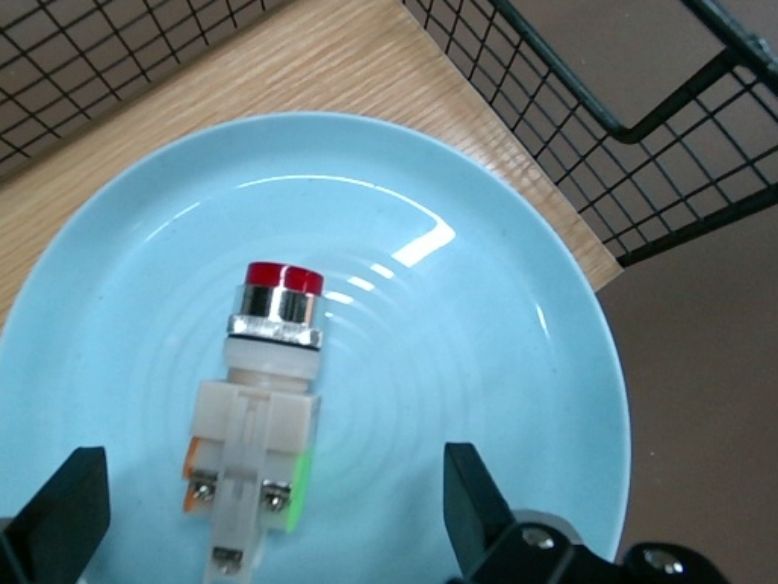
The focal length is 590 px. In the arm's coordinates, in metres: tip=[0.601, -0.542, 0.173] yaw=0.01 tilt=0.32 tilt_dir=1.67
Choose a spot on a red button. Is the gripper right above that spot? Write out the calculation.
Red button: at (261, 273)
Where the gripper would land: (278, 459)
Gap right in the picture ≈ -0.003 m
Gap up in the picture ≈ 0.053 m
Picture right, in the arm's axes = (cos(yaw), sin(yaw)) = (cos(0.01), sin(0.01)) = (1.000, 0.010)
Picture up, in the arm's axes = (-sin(yaw), cos(yaw)) = (-0.010, 1.000)
Move = gap right * picture right + gap up * picture up = -0.003 * (1.000, 0.010) + 0.053 * (-0.010, 1.000) = (-0.004, 0.053) m
New position = tip + move = (0.601, -0.542) + (-0.004, 0.053) = (0.597, -0.489) m
Length of the move = sqrt((-0.004)^2 + 0.053^2) = 0.053 m
Lined up (within 0.02 m)? 0.053 >= 0.02, so no
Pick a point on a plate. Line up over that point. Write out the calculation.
Plate: at (469, 333)
Where the gripper would land: (278, 459)
Gap right in the picture ≈ 0.060 m
Gap up in the picture ≈ 0.035 m
Picture right, in the arm's axes = (cos(yaw), sin(yaw)) = (cos(0.01), sin(0.01)) = (1.000, 0.010)
Picture up, in the arm's axes = (-sin(yaw), cos(yaw)) = (-0.010, 1.000)
Move = gap right * picture right + gap up * picture up = 0.060 * (1.000, 0.010) + 0.035 * (-0.010, 1.000) = (0.060, 0.036) m
New position = tip + move = (0.601, -0.542) + (0.060, 0.036) = (0.661, -0.506) m
Length of the move = sqrt(0.060^2 + 0.036^2) = 0.070 m
Lined up to begin with (within 0.02 m)? 0.070 >= 0.02, so no
